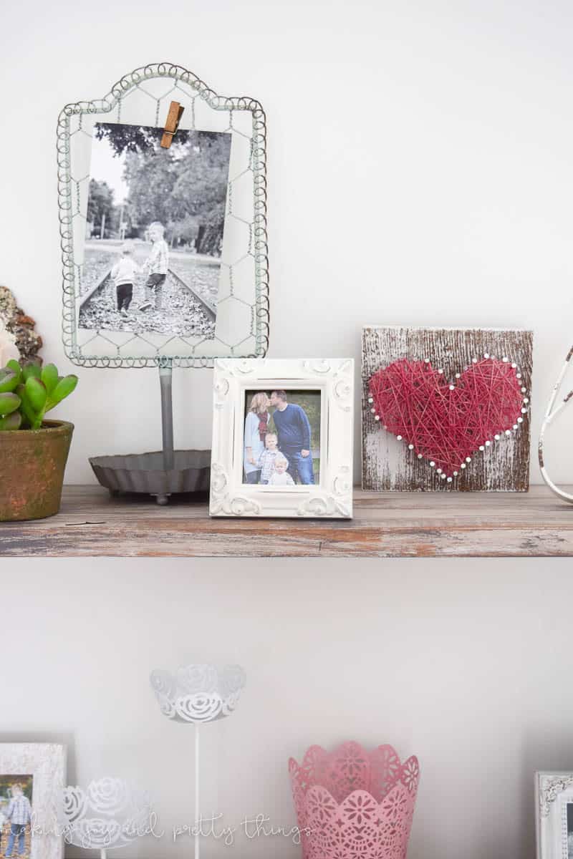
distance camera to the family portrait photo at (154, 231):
76.8 centimeters.
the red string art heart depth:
76.2 centimeters.
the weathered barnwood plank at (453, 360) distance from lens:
77.1 centimeters.
